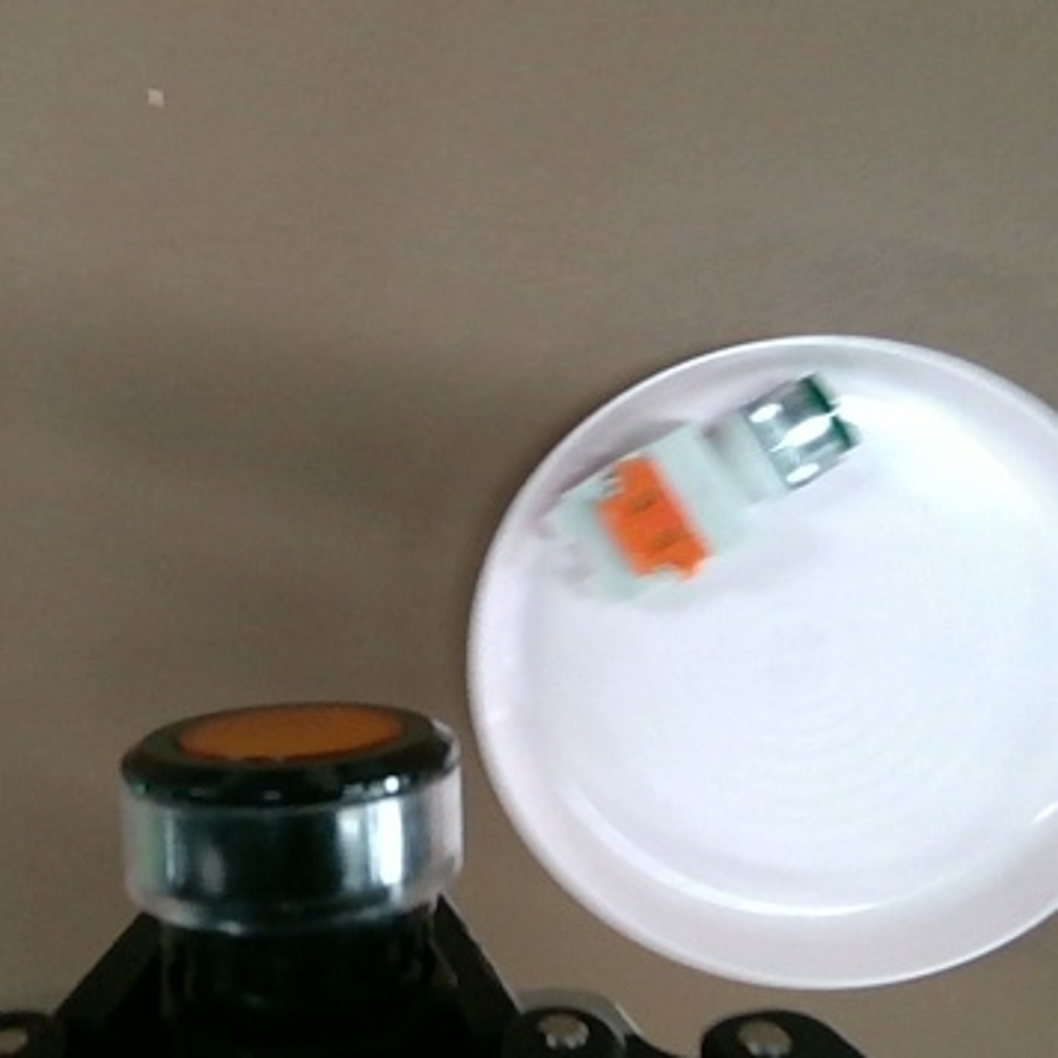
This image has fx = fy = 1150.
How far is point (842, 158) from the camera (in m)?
0.316
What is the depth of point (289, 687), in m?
0.370
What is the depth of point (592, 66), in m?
0.327
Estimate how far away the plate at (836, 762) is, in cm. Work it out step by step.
Actual size ~ 18.5 cm
Edge pixels: (826, 337), (826, 985)
Size in the image = 985 - 337 = 648 px
Depth = focal length * actual size / size in the image = 1150 * 18.5 / 648 = 32.8 cm
